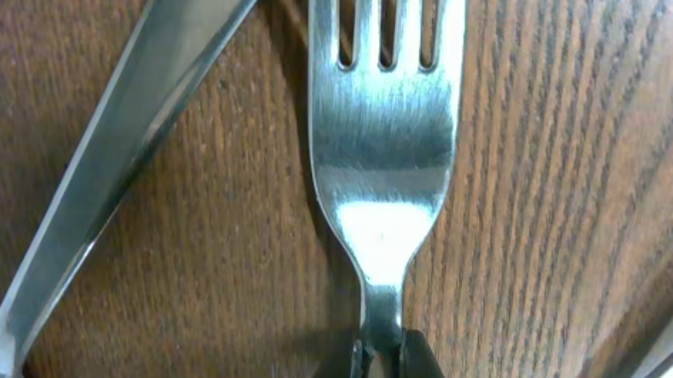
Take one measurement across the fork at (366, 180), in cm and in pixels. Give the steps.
Real span ≈ 2.3 cm
Endpoints: (314, 179), (448, 184)
Span in pixels = √((448 − 314)² + (184 − 179)²) = 134 px
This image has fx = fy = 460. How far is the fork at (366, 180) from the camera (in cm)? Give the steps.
Depth = focal length × real span / span in pixels = 460 × 2.3 / 134 = 7.9 cm
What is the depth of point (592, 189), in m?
0.090
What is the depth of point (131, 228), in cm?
8.9
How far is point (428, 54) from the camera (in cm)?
7.9
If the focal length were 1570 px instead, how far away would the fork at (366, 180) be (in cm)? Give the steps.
Depth = focal length × real span / span in pixels = 1570 × 2.3 / 134 = 26.9 cm
